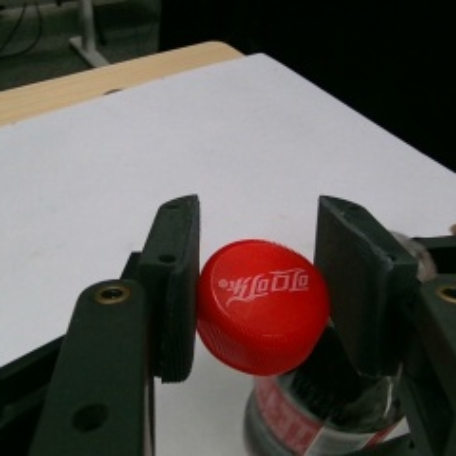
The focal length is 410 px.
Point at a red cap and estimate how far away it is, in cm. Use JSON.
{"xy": [261, 308], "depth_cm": 9.3}
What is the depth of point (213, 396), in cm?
29.0
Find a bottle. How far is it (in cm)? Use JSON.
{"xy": [323, 411], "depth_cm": 15.2}
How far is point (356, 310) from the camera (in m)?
0.087
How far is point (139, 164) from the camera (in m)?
0.436
